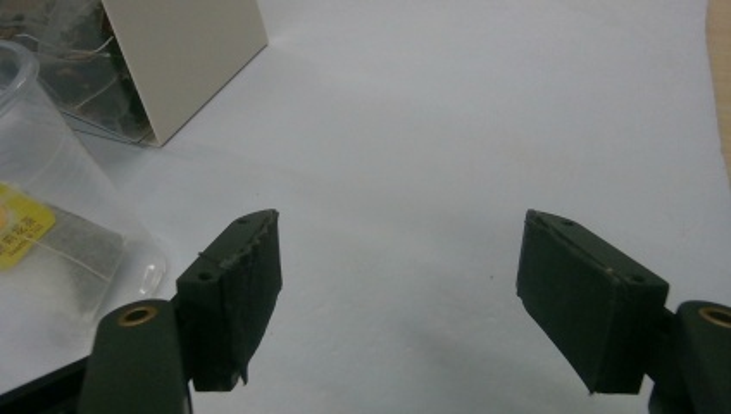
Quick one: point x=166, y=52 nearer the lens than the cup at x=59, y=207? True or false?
false
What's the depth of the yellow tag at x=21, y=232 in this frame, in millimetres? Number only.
134
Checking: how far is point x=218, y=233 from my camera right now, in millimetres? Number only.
179
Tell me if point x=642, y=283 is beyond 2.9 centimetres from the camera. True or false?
true
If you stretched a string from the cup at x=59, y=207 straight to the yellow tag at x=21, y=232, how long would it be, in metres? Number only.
0.014
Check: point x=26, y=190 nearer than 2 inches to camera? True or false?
false
